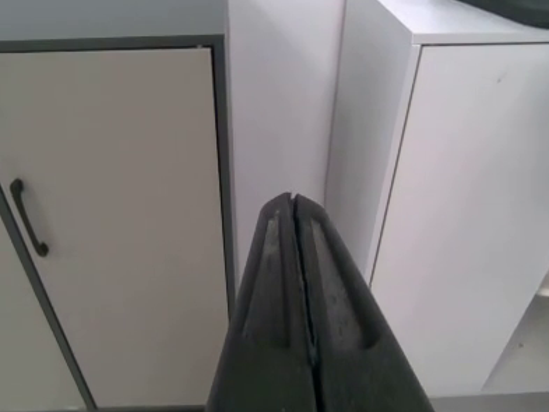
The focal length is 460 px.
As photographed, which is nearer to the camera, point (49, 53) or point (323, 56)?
point (49, 53)

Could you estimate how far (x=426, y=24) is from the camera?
1.360ft

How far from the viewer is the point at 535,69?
16.52 inches

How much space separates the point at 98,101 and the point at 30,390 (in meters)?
0.461

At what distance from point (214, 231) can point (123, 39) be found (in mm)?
201

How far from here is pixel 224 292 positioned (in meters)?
0.534

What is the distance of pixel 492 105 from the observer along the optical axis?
435 mm

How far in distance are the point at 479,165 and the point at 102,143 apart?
36.8 cm

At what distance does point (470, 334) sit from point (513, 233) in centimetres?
17.8

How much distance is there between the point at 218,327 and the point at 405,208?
10.65 inches

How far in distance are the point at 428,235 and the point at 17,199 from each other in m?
0.428

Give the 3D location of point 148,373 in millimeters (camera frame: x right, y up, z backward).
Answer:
(-175, -234, -619)

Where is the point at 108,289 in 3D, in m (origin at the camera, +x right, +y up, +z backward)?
(-0.191, -0.097, -0.515)

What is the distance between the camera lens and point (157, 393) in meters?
0.649

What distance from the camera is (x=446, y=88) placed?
0.422 meters

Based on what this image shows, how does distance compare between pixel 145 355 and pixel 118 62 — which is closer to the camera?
pixel 118 62

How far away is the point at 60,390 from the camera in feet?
2.043

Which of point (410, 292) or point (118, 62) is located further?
point (410, 292)

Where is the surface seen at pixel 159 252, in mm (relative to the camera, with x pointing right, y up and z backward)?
(-124, -50, -488)

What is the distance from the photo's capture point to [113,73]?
0.381 m

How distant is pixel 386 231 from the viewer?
504 millimetres
